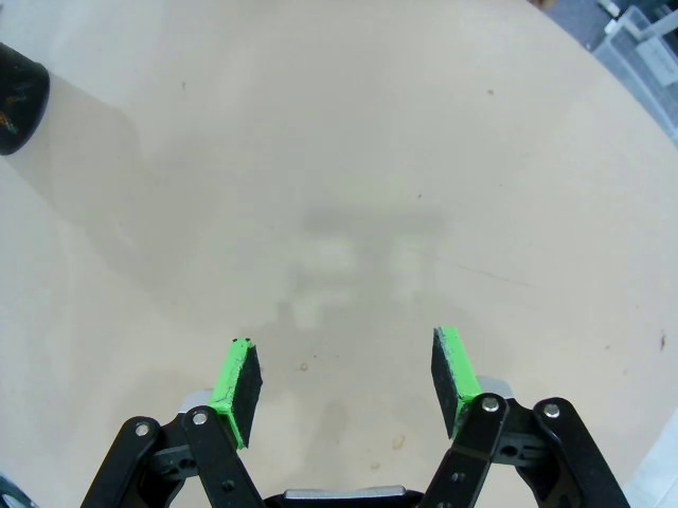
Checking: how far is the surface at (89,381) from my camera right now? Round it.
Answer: 22 cm
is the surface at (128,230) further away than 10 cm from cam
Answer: yes
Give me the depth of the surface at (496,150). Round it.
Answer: 21 cm
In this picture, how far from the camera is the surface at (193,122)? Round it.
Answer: 21 cm
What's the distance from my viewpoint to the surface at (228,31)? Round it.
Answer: 21 cm
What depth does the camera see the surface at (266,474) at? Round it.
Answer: 22 cm
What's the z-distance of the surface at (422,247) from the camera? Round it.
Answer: 22 cm
